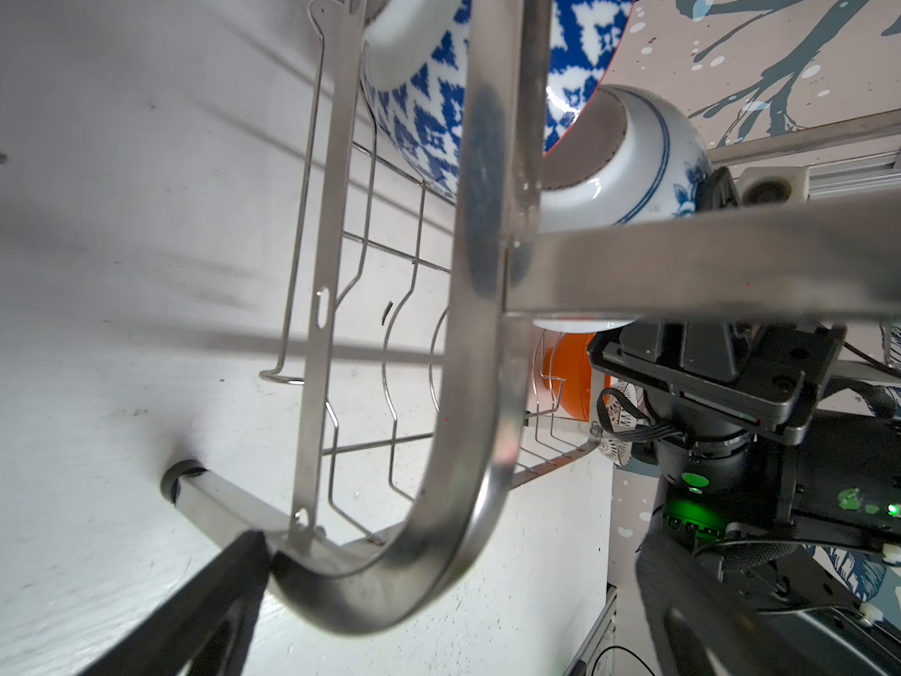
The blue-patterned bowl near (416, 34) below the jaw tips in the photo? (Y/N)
N
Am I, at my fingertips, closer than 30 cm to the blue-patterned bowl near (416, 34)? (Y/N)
Y
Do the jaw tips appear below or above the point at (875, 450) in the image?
below
